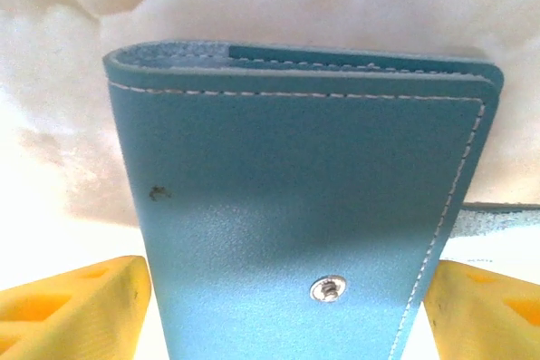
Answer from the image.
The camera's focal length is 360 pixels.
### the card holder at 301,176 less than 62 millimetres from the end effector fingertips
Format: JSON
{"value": true}

